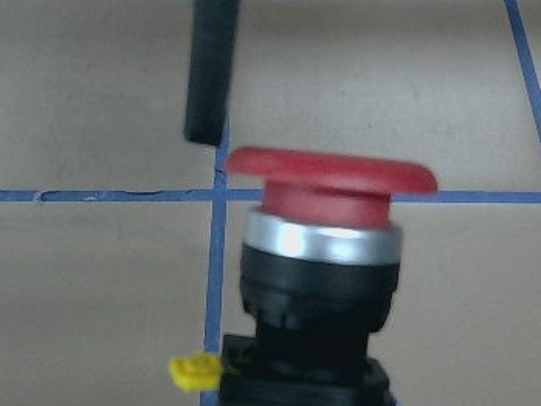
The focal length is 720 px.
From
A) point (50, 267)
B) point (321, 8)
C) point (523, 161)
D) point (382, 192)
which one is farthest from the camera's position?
point (321, 8)

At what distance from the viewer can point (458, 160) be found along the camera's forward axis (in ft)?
1.740

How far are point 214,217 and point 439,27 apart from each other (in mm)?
260

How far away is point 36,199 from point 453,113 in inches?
12.48

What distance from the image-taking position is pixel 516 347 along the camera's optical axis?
1.469ft

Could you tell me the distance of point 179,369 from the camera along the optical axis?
0.129 m

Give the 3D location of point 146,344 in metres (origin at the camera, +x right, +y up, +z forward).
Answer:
(-0.078, -0.090, 0.448)

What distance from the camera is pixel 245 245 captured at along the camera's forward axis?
12.7 cm

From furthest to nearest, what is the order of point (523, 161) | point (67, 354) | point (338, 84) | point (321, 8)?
1. point (321, 8)
2. point (338, 84)
3. point (523, 161)
4. point (67, 354)

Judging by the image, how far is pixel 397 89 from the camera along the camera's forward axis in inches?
22.46

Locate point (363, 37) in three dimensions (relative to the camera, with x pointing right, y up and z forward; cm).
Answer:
(7.6, 13.6, 60.3)

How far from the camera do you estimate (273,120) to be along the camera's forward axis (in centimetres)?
55.3

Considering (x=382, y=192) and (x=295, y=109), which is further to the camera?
(x=295, y=109)

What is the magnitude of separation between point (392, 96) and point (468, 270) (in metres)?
0.158

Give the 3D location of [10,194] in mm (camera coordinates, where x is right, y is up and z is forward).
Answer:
(-190, 6, 515)

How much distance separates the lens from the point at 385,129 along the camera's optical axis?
0.547 meters

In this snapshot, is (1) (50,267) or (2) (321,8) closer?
(1) (50,267)

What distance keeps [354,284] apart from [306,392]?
2.0 cm

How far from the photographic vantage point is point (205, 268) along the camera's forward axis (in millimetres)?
479

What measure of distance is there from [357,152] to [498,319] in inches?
6.13

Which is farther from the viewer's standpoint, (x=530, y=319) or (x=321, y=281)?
(x=530, y=319)

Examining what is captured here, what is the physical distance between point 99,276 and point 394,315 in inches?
7.66

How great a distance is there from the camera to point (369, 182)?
116 millimetres
